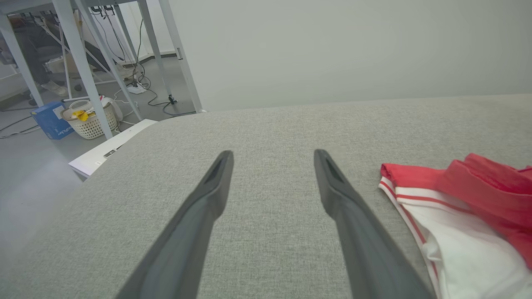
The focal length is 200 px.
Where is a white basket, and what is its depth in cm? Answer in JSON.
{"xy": [87, 128], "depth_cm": 107.7}
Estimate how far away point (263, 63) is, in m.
0.554
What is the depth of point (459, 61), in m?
0.490
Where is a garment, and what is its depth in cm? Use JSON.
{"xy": [475, 264], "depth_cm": 14.1}
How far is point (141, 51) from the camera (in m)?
2.356
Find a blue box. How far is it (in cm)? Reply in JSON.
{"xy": [54, 125], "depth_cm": 115.6}
